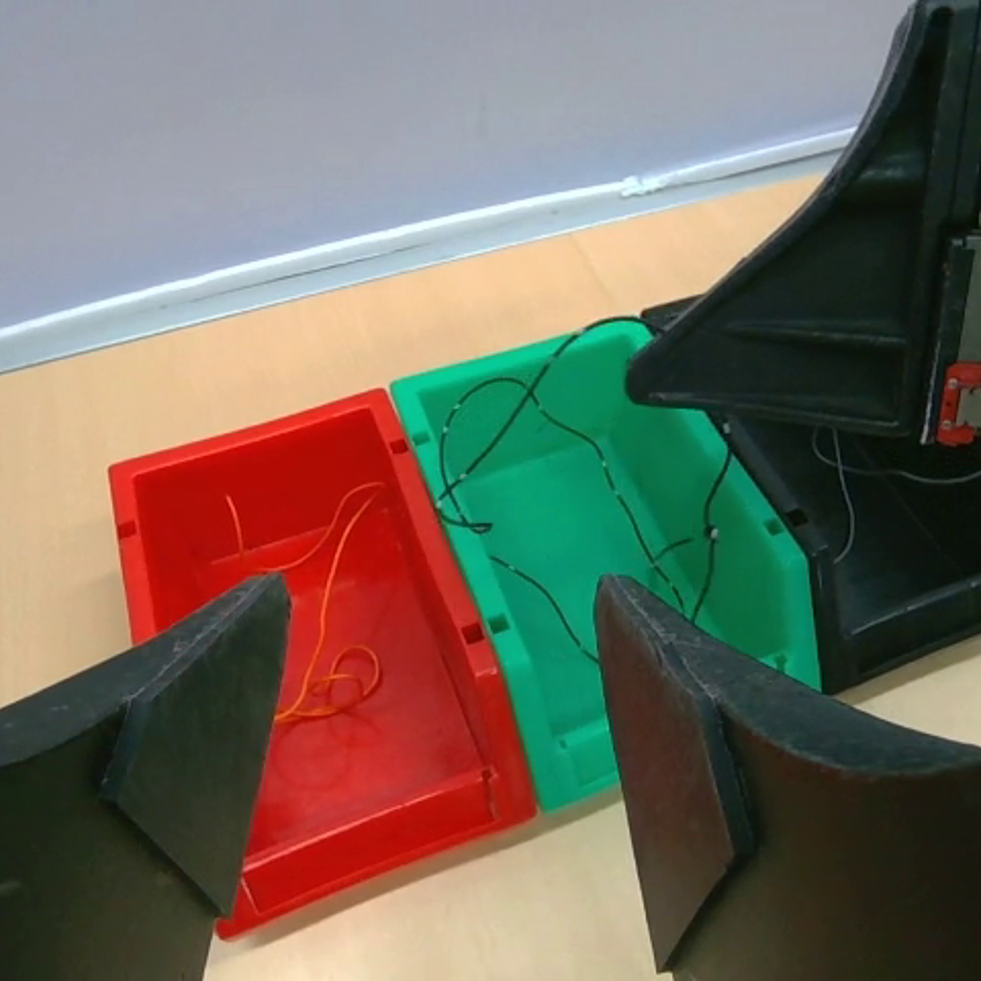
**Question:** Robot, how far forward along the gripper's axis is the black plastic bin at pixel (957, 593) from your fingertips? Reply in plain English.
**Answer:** Close to 91mm.

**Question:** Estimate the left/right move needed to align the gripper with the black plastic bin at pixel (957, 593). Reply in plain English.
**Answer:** I'd say 203mm right.

